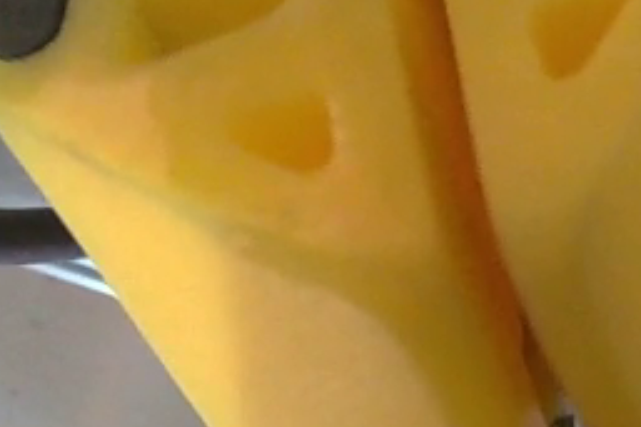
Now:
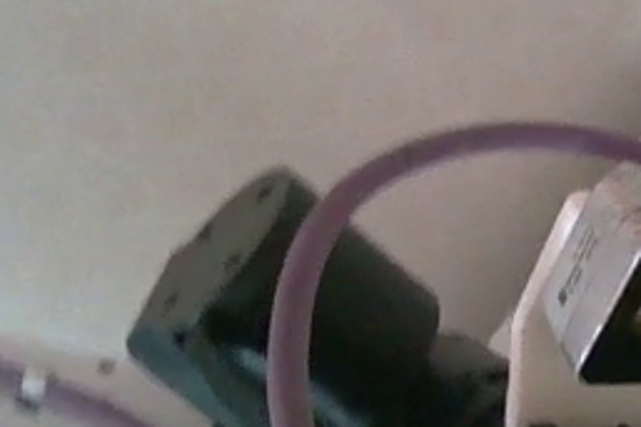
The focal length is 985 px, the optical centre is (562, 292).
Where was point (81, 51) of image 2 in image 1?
out of view
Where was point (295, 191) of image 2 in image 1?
moved
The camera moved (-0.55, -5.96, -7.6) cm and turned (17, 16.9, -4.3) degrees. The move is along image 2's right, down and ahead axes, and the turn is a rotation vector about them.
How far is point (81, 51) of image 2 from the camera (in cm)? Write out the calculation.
Match in image 1: out of view, so can't triangulate
Depth by eye ≈ 65.8 cm
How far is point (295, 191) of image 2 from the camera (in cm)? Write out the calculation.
Match in image 1: it moved, so can't triangulate
Depth by eye ≈ 25.8 cm
